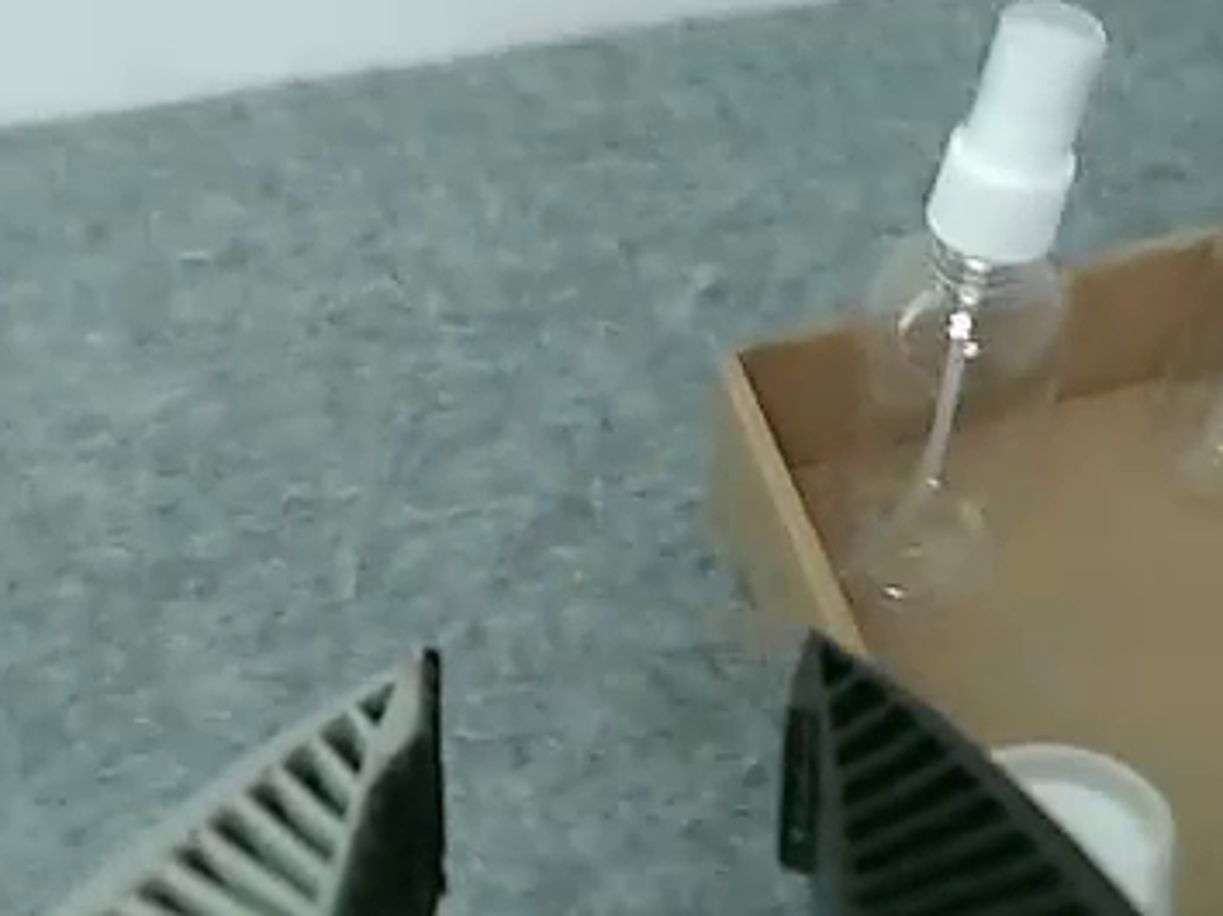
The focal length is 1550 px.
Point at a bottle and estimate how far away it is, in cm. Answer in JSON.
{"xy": [969, 295], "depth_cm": 27.5}
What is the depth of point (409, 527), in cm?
34.5
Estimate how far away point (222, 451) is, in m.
0.358
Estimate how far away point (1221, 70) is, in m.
0.431
